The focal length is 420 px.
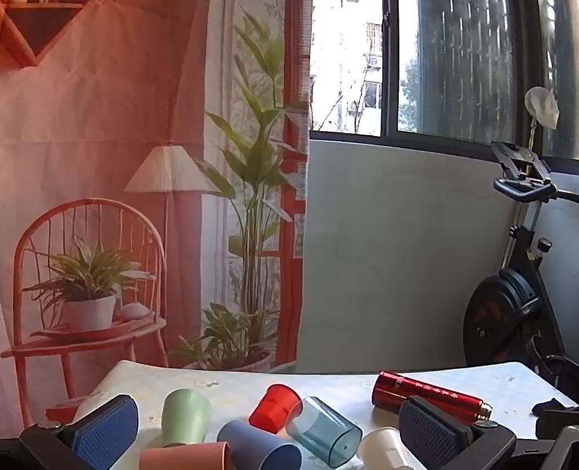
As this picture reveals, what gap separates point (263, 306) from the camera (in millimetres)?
1314

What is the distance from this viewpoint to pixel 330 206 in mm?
1641

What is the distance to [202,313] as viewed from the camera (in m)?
1.180

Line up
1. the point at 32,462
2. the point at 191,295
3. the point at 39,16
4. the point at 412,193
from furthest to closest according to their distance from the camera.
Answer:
1. the point at 412,193
2. the point at 191,295
3. the point at 39,16
4. the point at 32,462

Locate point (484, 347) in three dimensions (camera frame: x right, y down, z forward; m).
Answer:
(0.769, 0.413, 1.479)

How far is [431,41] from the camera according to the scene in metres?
1.738

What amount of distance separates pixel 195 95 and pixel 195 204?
295mm

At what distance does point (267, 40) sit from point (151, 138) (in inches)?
18.77

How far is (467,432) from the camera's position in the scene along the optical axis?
9.1cm

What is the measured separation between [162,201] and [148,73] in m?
0.335

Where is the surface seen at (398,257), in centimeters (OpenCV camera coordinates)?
(45.1, 8.5, 170.7)

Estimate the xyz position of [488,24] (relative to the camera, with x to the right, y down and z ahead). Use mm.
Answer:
(1001, -1105, 1780)

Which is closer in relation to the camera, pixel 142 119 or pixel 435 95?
pixel 142 119

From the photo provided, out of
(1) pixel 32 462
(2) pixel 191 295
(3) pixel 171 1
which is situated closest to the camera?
(1) pixel 32 462

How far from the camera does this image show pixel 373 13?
5.420 ft

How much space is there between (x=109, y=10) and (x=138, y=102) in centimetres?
25.8

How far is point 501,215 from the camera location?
1724mm

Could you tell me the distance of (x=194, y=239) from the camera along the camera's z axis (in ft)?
3.714

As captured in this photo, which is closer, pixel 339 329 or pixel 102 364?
pixel 102 364

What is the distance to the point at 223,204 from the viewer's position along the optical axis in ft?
3.848

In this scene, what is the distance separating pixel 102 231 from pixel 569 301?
63.85 inches

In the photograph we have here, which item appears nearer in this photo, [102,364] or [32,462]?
[32,462]

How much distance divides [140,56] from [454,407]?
100.9 cm
